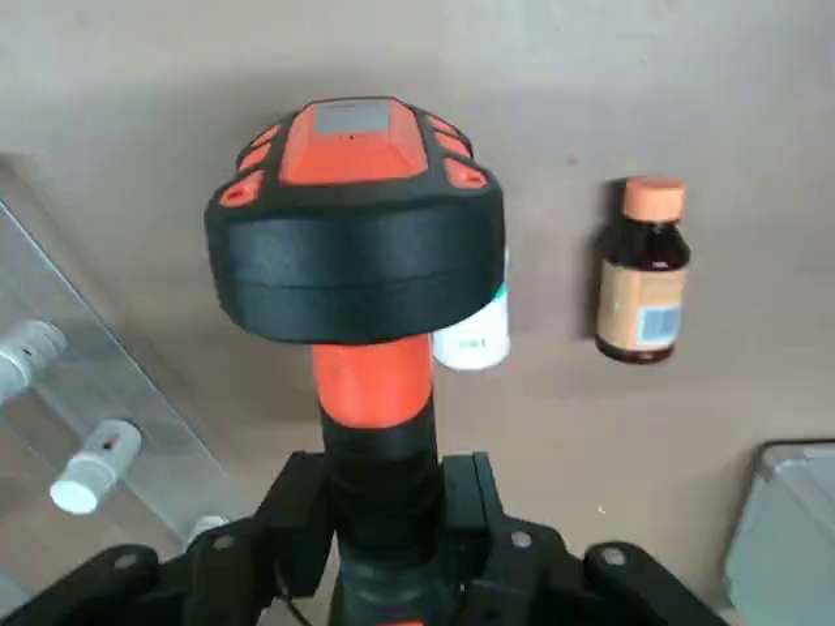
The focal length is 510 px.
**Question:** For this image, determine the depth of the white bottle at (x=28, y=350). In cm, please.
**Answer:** 29.1

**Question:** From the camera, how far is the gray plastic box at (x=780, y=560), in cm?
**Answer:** 35.3

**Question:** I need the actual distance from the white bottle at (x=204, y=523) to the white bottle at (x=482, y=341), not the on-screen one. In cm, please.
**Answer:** 27.4

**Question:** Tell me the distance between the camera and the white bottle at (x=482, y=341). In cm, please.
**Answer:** 27.5

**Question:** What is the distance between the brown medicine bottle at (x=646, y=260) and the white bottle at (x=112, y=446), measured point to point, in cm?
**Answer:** 34.8

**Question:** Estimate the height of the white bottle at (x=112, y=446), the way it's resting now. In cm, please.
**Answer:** 5.9

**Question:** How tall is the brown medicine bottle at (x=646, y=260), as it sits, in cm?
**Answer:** 4.3

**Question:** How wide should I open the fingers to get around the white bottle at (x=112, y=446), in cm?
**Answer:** 3.0

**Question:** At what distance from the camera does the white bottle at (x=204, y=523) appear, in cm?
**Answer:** 38.9

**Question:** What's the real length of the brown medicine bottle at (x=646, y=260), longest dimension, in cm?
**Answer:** 10.2

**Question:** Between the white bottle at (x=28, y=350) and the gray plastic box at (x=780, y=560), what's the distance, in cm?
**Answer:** 50.9

